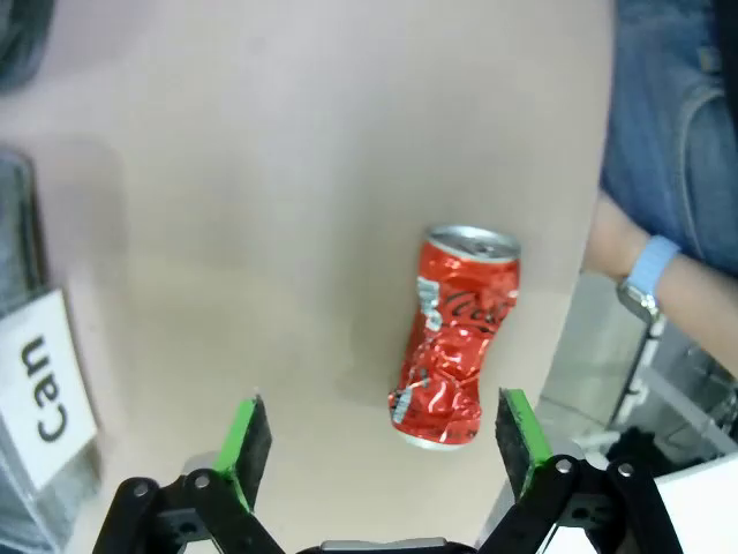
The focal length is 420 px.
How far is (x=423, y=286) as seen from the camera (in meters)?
0.21

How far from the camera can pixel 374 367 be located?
0.26m

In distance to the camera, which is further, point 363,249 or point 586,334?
point 586,334

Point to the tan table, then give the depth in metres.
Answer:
(231,174), 0.207 metres

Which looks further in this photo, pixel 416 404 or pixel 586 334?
pixel 586 334

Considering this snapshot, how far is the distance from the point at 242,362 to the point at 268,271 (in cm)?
6.0

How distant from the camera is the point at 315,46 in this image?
0.626 ft

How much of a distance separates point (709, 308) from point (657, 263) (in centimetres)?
5.0

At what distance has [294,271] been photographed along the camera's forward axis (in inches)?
9.03

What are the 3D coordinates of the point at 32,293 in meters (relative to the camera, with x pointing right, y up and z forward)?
(-0.195, -0.005, 0.187)

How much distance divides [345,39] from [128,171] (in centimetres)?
13.6

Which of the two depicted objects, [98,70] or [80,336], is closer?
[98,70]

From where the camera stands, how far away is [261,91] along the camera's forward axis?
19.5 centimetres

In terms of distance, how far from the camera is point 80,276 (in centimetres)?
21.1

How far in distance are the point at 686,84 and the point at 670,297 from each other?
0.468ft

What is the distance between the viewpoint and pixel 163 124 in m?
0.19

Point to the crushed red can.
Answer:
[453, 335]

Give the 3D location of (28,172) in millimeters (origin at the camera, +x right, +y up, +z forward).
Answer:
(-200, 66, 180)

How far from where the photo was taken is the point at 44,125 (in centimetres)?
17.8
